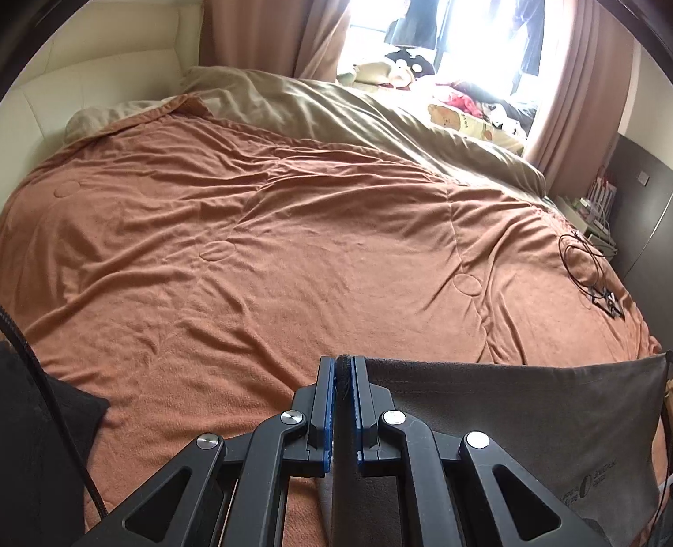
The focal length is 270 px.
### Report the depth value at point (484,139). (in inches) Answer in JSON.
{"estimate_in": 48.0}

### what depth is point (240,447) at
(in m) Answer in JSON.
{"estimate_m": 0.064}

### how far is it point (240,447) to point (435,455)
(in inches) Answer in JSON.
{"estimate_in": 2.2}

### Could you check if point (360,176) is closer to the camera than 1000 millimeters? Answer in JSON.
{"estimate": true}

